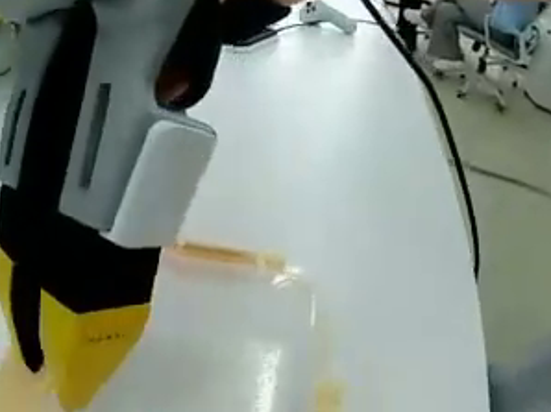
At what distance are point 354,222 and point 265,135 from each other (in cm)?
14.3

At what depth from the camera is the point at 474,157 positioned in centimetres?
195.2

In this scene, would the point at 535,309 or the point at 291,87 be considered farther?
the point at 535,309

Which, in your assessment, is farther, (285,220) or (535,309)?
(535,309)

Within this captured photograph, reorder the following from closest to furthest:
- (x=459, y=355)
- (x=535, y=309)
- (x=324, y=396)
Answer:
1. (x=324, y=396)
2. (x=459, y=355)
3. (x=535, y=309)

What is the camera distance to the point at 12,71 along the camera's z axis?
21.90 inches

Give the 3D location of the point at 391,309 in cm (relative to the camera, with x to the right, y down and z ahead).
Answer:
(7.9, 6.9, 25.2)

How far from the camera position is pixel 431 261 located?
0.289 meters

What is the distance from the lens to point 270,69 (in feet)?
1.783

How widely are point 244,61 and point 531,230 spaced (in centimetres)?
165.2

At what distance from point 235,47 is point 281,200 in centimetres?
38.7

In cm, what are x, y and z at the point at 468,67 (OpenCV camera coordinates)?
(146.4, -109.7, 259.5)

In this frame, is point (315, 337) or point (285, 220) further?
point (285, 220)

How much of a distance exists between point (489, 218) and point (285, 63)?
142.3 centimetres

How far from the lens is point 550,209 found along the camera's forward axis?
1722 millimetres

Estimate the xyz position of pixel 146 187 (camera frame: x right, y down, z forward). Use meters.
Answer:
(-0.028, -0.005, 0.083)

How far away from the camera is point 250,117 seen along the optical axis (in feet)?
1.400

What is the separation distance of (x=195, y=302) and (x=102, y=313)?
0.154m

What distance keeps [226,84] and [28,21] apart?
0.400m

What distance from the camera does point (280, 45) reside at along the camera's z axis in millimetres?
631

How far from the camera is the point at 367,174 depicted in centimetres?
36.5

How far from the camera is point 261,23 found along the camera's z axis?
0.142m

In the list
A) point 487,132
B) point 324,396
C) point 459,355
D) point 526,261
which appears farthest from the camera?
point 487,132
